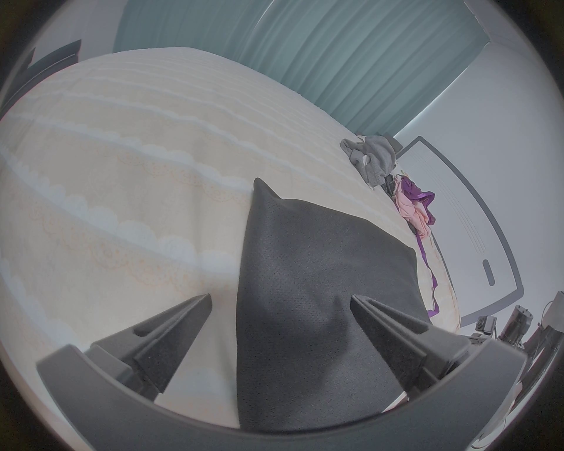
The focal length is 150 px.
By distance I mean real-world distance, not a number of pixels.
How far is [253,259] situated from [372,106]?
1819 mm

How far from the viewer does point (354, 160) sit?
400mm

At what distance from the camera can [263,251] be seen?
0.342 ft

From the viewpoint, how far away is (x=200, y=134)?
14.4 centimetres

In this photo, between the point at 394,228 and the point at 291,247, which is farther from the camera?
the point at 394,228

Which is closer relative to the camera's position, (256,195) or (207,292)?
(207,292)

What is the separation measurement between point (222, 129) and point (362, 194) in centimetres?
29.8

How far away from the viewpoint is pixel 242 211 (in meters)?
0.12

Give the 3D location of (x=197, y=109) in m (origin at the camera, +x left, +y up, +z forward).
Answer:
(0.120, 0.168, 0.168)

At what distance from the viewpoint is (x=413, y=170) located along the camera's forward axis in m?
0.98

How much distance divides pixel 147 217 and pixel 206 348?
8.8 cm

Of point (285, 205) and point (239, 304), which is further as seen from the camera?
point (285, 205)

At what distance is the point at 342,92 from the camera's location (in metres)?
1.06

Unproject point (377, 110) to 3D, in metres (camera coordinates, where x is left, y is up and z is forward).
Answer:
(-0.966, 1.162, 1.137)

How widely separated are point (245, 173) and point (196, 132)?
8.0 centimetres

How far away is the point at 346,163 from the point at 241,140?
0.30m

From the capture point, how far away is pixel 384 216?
1.088ft

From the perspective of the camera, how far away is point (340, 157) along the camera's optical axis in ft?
1.22

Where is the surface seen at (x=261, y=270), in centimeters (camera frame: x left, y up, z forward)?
(1.3, -2.9, 9.7)

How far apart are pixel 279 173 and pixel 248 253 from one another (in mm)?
115

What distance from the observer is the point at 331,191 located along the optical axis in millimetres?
230

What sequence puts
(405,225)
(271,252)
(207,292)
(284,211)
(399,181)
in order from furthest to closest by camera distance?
(399,181) > (405,225) > (284,211) > (271,252) > (207,292)

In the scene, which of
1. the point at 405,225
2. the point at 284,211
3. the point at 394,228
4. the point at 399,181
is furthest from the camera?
the point at 399,181
